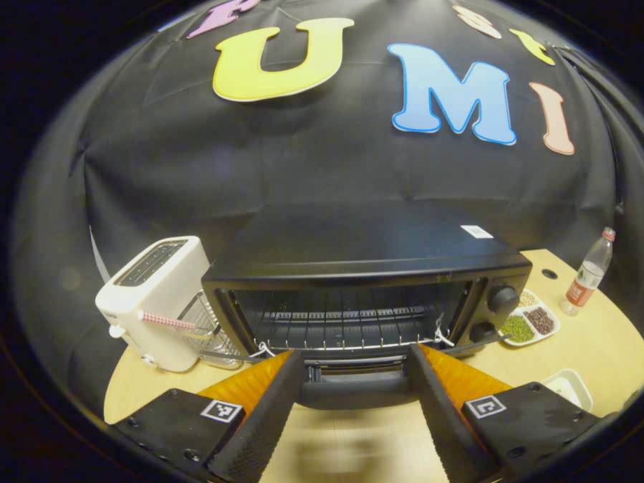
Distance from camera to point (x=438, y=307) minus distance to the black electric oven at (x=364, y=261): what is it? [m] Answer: 0.078
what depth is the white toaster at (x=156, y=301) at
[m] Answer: 0.237
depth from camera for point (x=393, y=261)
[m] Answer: 0.190
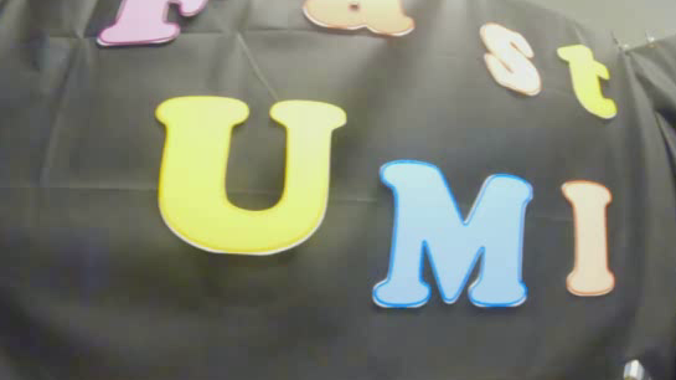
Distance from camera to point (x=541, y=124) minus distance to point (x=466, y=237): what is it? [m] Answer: 0.120
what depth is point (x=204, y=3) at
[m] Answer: 0.759
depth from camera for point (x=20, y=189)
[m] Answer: 0.577
